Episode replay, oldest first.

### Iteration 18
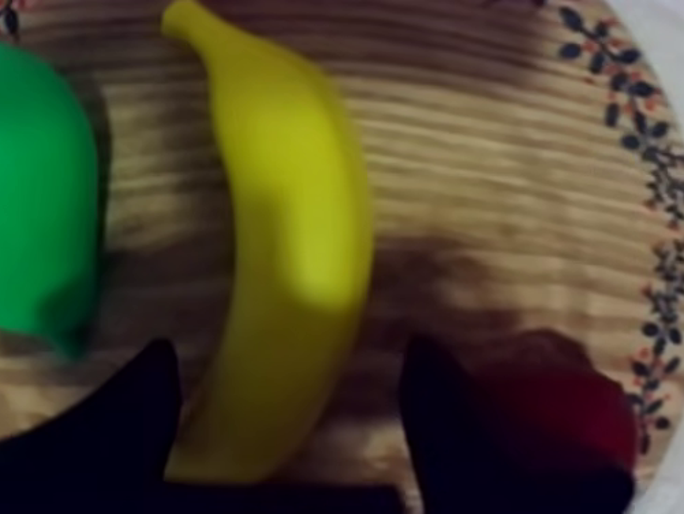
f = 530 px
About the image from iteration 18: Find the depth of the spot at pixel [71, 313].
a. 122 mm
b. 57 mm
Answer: a

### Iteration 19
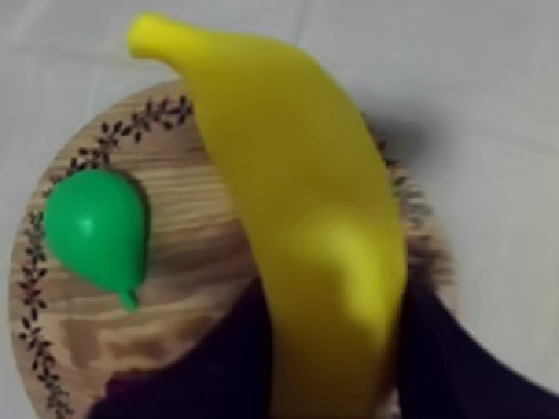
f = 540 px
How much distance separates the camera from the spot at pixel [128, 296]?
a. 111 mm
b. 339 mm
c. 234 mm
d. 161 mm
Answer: b
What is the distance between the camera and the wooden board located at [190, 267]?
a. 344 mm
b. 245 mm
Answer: a
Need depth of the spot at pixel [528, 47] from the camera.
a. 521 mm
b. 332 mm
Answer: b
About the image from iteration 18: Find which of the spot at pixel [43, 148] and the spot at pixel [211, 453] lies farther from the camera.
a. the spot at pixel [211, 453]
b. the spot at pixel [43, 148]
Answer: a
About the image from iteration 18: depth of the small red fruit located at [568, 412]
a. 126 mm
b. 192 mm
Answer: a
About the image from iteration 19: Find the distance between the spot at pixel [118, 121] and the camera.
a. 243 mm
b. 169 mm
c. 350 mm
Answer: c
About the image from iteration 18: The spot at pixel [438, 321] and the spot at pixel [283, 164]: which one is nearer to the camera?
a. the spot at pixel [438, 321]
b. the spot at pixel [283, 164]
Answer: b
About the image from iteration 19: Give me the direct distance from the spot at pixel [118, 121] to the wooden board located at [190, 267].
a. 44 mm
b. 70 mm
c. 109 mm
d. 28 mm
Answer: c
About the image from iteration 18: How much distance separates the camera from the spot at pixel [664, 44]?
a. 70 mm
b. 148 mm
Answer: b
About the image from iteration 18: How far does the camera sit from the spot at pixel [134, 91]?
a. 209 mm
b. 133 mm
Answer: b
